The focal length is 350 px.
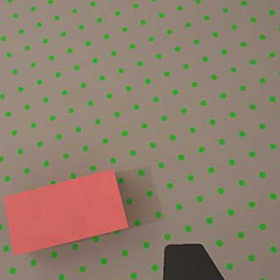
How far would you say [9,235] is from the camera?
29.7 cm

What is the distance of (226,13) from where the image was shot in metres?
0.345

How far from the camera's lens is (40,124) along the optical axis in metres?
0.315

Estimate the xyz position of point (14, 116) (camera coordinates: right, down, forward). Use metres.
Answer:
(-0.119, -0.022, 0.315)

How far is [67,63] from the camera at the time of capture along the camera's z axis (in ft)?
1.072

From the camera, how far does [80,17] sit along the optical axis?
1.102ft

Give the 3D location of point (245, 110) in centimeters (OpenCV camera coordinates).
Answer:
(9.3, -2.7, 33.0)

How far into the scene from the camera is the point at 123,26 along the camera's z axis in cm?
33.7

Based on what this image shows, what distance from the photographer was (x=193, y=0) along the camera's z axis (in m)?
0.346

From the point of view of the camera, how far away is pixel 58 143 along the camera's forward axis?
313 mm
